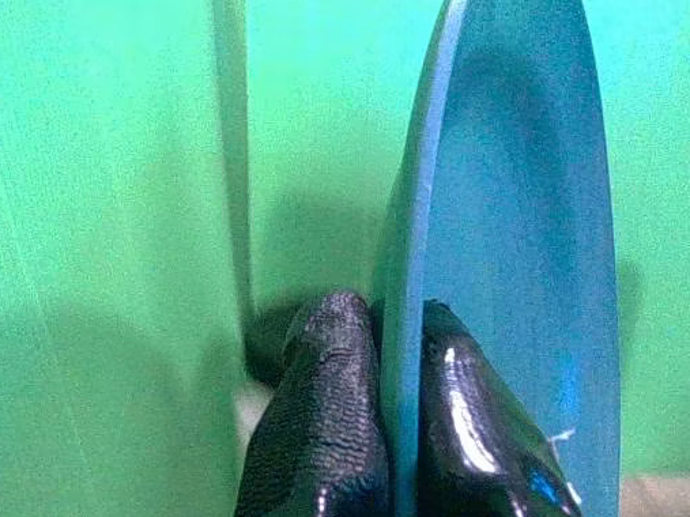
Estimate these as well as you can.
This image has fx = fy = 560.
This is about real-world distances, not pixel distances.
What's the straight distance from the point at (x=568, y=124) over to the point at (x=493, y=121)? 0.047 m
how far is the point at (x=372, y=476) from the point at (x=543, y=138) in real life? 0.152 m
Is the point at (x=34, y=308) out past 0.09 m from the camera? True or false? true
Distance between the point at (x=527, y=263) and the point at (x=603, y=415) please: 0.080 m
